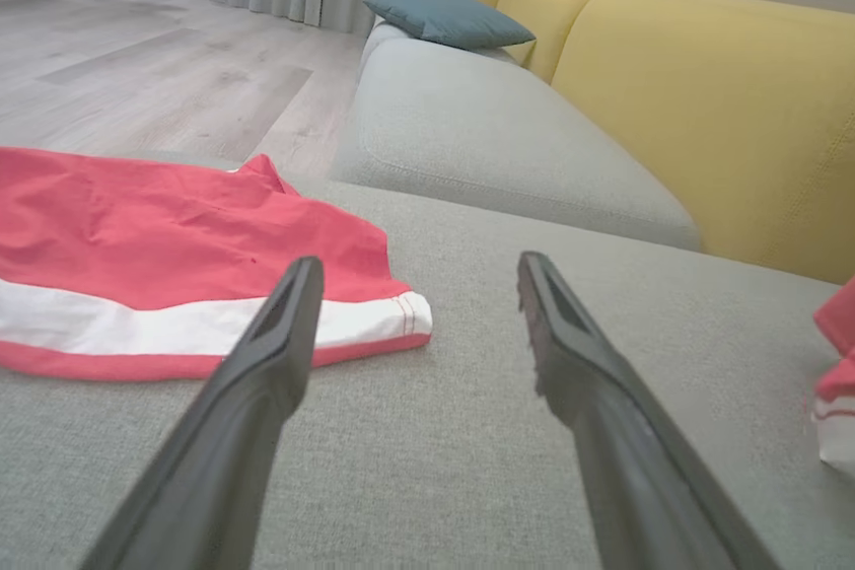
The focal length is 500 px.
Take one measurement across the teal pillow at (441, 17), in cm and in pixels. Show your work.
Real span ≈ 64.7 cm
Opposite edges: (364, 0), (534, 38)
Span in pixels = √((534 − 364)² + (38 − 0)²) = 174 px
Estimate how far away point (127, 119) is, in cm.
139.8
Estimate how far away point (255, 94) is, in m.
1.849
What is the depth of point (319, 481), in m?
0.215
